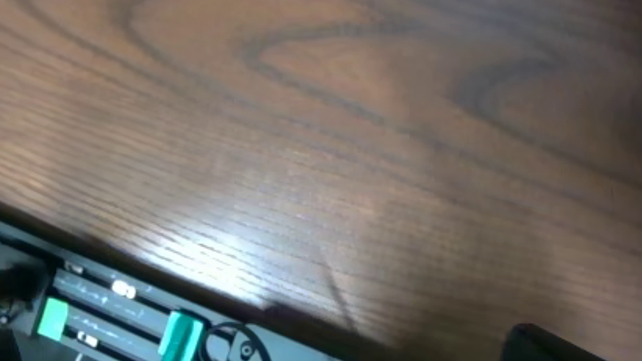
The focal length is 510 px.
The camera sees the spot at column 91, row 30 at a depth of 0.338 m.
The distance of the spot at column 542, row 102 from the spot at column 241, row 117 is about 0.182 m.
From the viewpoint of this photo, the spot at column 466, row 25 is 0.320 m away.
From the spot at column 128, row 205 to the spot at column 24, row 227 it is 0.082 m.
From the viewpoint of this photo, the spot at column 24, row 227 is 0.335 m away.
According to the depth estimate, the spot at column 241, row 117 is 0.328 m from the camera.
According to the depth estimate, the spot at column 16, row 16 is 0.343 m from the camera.
